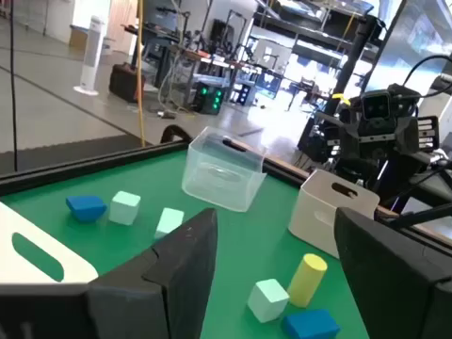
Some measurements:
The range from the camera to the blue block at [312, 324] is thirty-three centimetres.
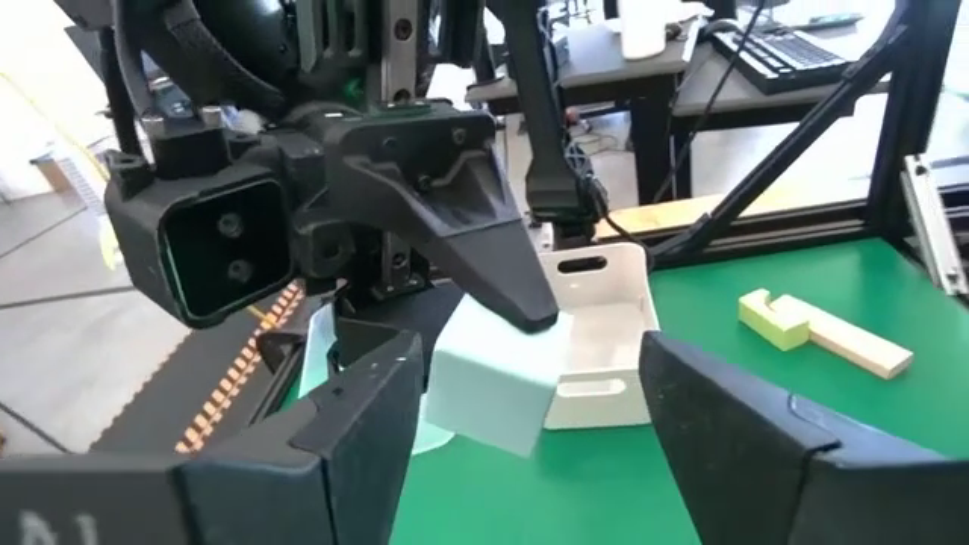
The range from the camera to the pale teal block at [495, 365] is twelve centimetres.
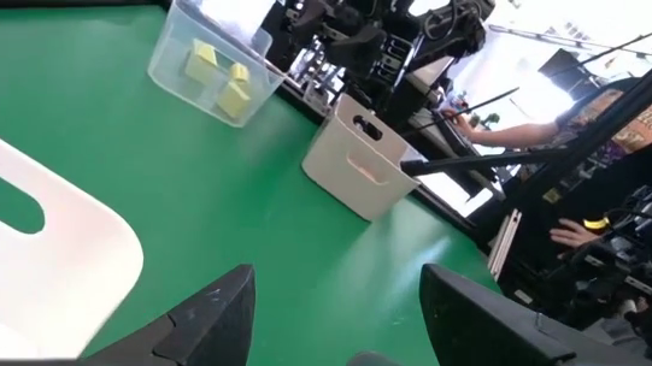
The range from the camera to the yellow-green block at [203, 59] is forty-one centimetres.
